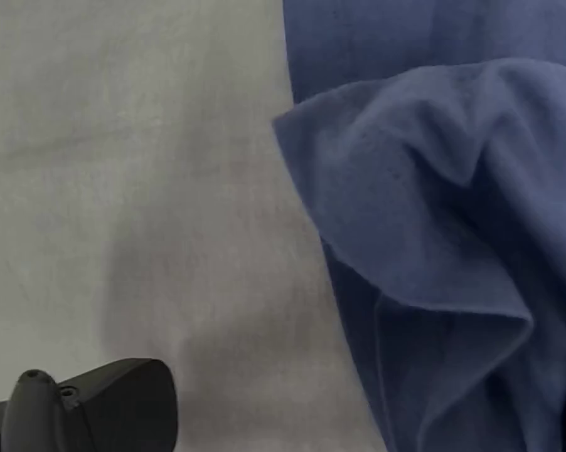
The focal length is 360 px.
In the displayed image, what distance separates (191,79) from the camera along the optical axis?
114mm

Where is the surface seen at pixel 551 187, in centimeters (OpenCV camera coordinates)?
(5.7, -0.8, 6.1)

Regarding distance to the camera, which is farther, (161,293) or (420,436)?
(161,293)

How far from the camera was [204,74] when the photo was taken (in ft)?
0.371

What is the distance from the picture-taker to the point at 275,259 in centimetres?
9.9

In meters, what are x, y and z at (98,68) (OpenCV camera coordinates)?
(-0.081, -0.062, 0.130)

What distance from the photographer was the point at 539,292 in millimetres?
65

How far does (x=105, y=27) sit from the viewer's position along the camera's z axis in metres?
0.134

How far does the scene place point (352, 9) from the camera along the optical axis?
9.8 cm

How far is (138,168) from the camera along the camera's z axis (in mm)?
116

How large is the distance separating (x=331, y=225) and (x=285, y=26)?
0.257 ft

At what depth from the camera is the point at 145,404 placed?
0.079 metres

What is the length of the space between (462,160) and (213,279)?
0.074 m

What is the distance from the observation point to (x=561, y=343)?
0.063 metres

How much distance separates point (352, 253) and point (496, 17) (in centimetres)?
8.3

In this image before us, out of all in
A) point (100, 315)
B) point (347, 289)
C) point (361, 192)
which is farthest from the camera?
point (100, 315)

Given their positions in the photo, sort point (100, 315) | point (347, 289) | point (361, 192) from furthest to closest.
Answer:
point (100, 315) > point (347, 289) > point (361, 192)

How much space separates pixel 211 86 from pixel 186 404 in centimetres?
10.1

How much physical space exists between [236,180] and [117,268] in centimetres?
5.1

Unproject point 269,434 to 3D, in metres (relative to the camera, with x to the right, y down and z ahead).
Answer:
(-0.007, 0.061, 0.094)

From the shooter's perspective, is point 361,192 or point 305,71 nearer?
point 361,192

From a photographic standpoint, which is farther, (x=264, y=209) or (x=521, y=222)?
(x=264, y=209)

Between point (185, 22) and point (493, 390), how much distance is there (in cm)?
15.4
